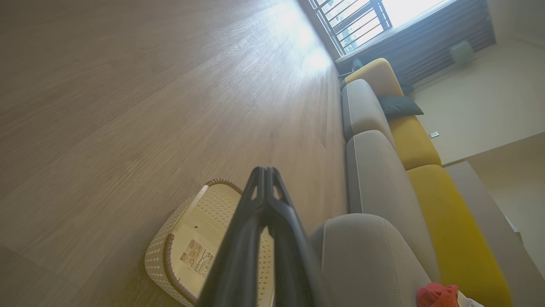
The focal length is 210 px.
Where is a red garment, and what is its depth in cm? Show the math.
Location: (436, 295)
Endpoints: (417, 294), (457, 294)
Apparent span = 457 - 417 = 40 px
True span ≈ 9.5 cm
Depth = focal length × true span / apparent span = 210 × 9.5 / 40 = 49.9 cm
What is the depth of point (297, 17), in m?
2.63
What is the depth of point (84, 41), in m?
0.50
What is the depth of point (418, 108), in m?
2.45
